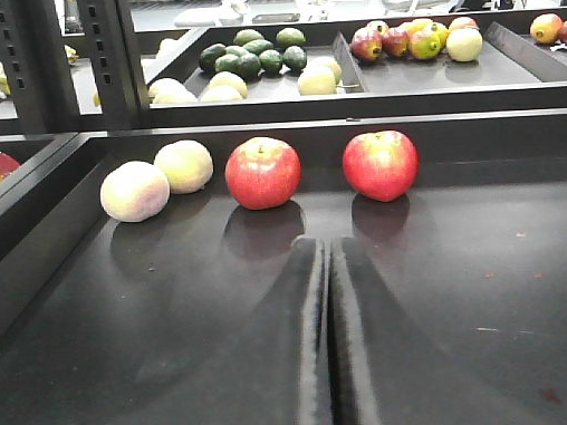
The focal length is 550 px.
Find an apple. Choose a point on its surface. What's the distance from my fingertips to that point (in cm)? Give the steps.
Where the fingertips would meet: at (326, 278), depth ~ 12.0 cm
Apple: at (381, 160), depth ~ 69.0 cm
Forward = object depth - fingertip depth = 69.0 - 12.0 = 57.0 cm
Right of the fingertips ~ 7.0 cm
Down from the fingertips ~ -0.7 cm
Distance = sqrt(forward**2 + right**2 + down**2) = sqrt(57.0**2 + 7.0**2 + (-0.7)**2) = 57.4 cm
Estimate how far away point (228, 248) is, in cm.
64.6
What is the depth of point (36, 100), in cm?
84.0
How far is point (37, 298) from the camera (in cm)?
57.9
